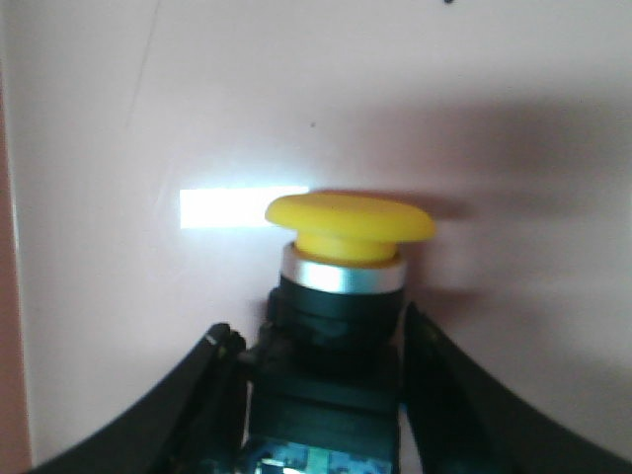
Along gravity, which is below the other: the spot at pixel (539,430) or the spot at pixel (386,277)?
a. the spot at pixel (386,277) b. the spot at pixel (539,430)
a.
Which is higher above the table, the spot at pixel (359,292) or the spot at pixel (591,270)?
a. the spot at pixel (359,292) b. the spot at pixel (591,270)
a.
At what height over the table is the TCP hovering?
23 millimetres
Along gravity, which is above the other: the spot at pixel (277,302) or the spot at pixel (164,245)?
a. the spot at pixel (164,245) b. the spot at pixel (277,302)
b.
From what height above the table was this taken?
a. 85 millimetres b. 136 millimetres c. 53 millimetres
b.
